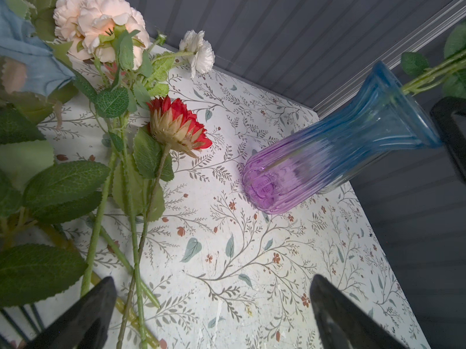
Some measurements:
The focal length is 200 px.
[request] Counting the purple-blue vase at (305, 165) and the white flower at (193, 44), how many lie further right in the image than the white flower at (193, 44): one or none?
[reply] one
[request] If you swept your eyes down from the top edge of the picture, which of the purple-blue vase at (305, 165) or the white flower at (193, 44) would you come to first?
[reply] the white flower
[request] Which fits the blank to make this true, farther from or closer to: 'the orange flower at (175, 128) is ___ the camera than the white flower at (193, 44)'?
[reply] closer to
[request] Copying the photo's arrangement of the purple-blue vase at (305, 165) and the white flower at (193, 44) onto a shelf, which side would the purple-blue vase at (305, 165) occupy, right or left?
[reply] right
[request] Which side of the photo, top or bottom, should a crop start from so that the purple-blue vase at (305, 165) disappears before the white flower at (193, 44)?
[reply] bottom
